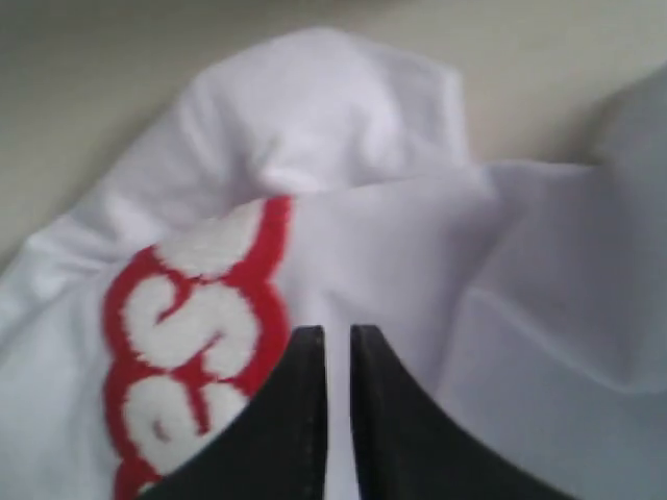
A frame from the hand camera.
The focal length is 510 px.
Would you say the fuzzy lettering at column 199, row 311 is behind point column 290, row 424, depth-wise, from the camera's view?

yes

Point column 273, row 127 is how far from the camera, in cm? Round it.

It's roughly 23 centimetres from the lens.

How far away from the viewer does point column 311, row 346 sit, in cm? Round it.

About 10 centimetres from the camera.

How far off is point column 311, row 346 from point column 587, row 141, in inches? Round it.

Roughly 6 inches in a straight line.

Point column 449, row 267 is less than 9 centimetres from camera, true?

no

